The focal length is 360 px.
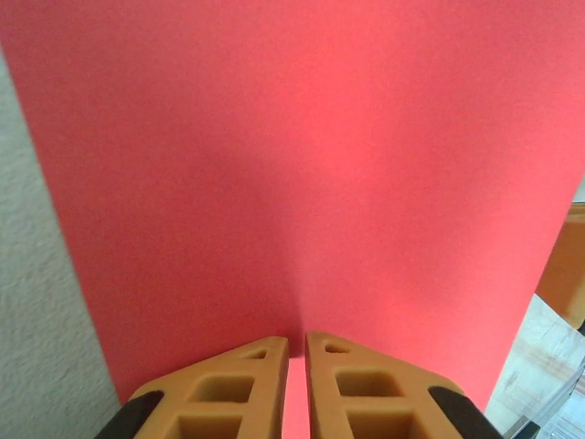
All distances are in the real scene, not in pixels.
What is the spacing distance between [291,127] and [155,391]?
0.179 feet

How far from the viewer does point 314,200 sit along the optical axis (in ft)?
0.249

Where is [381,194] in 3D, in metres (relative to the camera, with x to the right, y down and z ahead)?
(0.022, -0.005, 0.084)

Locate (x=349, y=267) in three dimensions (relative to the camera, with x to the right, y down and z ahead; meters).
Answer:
(0.015, 0.012, 0.088)

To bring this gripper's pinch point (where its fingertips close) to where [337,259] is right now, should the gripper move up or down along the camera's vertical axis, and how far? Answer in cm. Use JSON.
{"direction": "up", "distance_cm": 2.4}

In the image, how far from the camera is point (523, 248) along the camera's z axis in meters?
0.124

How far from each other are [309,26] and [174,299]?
0.178 ft

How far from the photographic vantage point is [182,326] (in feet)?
0.227

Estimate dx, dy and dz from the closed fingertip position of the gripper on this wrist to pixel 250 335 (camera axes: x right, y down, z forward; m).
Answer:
(-0.009, -0.008, -0.014)

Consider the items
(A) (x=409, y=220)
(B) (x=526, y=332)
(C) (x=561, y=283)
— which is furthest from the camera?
(B) (x=526, y=332)

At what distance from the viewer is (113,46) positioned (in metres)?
0.048

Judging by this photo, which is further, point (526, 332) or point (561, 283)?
point (526, 332)

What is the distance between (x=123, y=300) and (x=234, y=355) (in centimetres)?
2.8

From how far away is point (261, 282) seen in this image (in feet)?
0.249

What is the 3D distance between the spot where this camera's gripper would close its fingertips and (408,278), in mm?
38

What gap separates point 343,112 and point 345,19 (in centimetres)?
1.6

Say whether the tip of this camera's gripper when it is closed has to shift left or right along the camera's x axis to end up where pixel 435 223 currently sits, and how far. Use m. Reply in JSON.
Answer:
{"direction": "right", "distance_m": 0.040}

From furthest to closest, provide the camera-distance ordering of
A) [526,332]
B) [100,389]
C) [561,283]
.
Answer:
[526,332] > [561,283] > [100,389]

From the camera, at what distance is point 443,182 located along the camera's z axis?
0.094 meters

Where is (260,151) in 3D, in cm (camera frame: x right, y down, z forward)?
(-0.5, -1.2, 6.6)

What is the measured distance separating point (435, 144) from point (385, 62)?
26mm

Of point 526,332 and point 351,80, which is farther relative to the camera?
point 526,332

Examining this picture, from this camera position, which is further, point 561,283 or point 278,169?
point 561,283

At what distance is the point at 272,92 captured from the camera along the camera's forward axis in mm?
63

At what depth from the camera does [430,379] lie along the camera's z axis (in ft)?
0.217

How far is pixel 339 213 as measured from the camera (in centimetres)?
8.0
